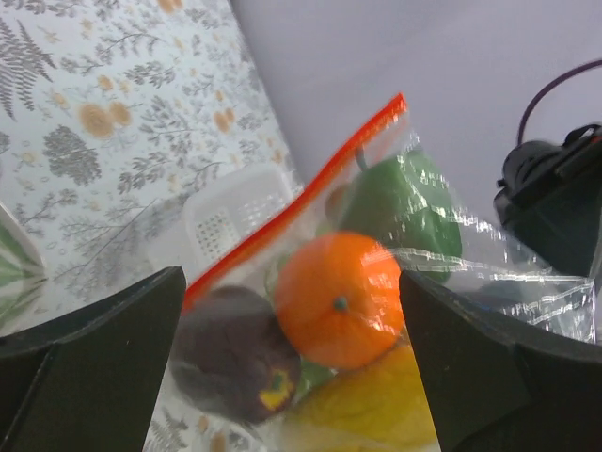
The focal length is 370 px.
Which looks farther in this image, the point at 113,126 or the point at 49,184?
the point at 113,126

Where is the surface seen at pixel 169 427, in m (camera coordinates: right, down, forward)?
(-0.137, 0.218, 0.403)

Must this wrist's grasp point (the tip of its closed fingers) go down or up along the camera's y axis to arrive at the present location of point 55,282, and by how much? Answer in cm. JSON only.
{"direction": "down", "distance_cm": 3.0}

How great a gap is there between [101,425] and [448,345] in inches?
3.61

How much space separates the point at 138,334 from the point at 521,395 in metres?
0.10

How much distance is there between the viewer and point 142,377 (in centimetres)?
11.0

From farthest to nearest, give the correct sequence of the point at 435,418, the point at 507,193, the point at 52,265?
the point at 52,265, the point at 507,193, the point at 435,418

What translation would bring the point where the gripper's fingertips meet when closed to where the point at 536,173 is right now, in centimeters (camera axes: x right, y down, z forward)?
(19.4, -6.2, 14.0)

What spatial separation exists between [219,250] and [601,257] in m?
0.45

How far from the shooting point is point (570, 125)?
0.72 metres

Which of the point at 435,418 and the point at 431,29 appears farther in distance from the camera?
the point at 431,29

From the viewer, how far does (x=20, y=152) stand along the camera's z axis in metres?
0.33

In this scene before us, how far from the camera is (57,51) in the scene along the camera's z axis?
0.39 m

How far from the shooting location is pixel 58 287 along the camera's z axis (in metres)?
0.33

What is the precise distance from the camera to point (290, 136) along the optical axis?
3.016ft

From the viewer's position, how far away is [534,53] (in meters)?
0.70

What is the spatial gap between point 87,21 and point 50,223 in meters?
0.26

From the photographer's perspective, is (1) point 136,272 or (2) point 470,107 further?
(2) point 470,107

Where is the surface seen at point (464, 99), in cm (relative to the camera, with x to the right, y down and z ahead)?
(36.3, -27.6, 77.8)

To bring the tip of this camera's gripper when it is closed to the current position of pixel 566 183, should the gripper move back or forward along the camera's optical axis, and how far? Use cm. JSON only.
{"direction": "forward", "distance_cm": 11.3}

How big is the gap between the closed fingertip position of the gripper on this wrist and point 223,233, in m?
0.44

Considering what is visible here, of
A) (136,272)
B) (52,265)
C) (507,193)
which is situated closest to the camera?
(507,193)

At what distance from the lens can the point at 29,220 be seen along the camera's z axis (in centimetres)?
32.5

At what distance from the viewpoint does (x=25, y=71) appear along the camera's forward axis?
1.159ft

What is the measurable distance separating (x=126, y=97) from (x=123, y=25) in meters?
0.11

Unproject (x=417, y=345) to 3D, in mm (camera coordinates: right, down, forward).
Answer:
(43, 40, 127)

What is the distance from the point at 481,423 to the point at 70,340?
93 mm
